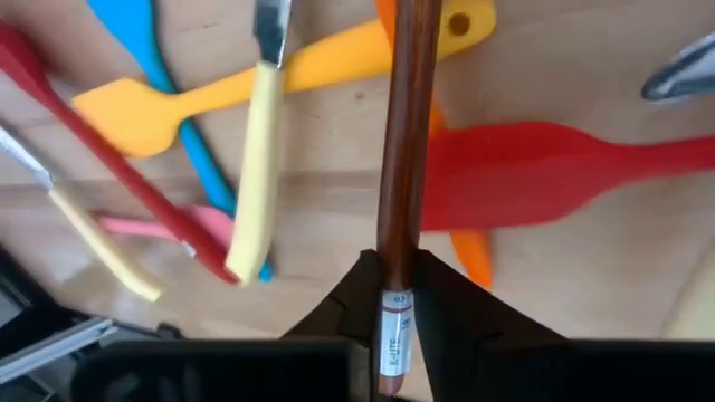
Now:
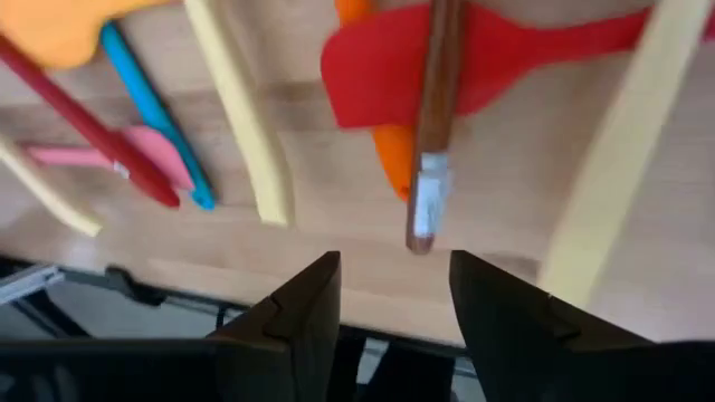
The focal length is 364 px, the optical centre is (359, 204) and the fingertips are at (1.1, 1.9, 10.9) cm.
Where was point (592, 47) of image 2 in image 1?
[677, 166]
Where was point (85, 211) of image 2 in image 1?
[146, 276]
